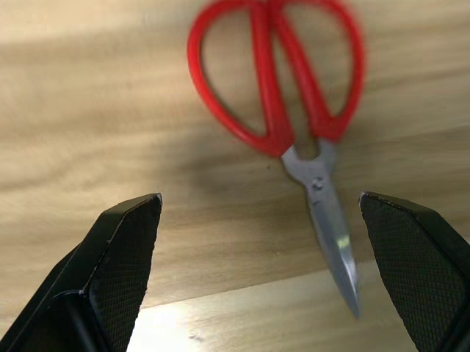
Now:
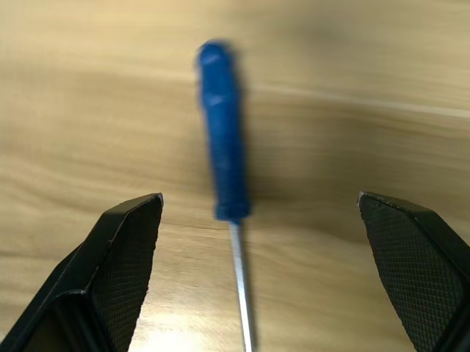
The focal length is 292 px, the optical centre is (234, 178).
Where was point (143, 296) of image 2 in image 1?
on the gripper
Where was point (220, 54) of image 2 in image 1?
out of view
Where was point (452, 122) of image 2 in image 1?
[90, 40]
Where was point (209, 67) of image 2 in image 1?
out of view
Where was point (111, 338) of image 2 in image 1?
on the gripper
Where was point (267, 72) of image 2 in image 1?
out of view
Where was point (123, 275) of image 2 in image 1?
on the gripper
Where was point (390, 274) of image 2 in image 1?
on the gripper
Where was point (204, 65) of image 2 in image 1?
out of view
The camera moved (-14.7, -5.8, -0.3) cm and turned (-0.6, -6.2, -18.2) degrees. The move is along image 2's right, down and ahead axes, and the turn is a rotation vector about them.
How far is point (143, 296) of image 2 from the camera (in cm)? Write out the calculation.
Match in image 1: it moves with the camera, so can't triangulate
Depth ≈ 8.2 cm
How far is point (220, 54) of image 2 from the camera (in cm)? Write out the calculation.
Match in image 1: out of view, so can't triangulate
Depth ≈ 14.5 cm
